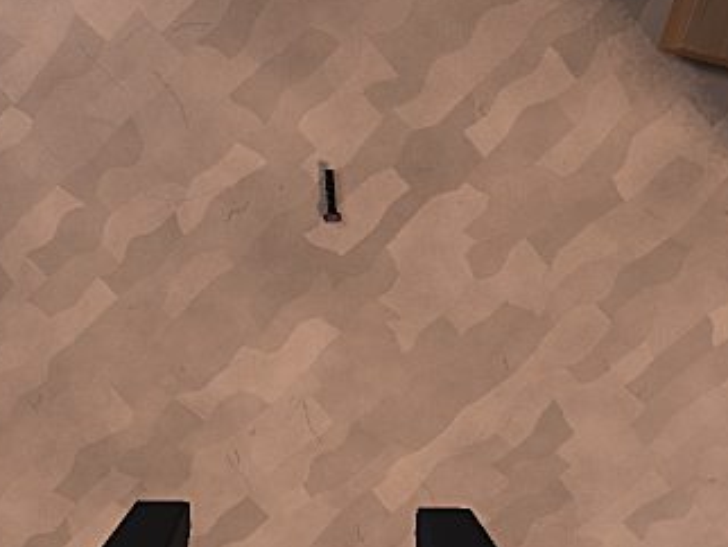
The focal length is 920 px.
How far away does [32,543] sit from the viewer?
41.7 cm

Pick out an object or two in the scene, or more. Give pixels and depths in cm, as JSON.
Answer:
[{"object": "bolt", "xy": [331, 200], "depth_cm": 38.1}]

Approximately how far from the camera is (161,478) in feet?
1.348

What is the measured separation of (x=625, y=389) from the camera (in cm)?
40.5

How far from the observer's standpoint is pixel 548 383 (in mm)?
404

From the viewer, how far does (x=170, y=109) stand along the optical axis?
37.6cm

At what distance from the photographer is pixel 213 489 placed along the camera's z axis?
0.413 metres
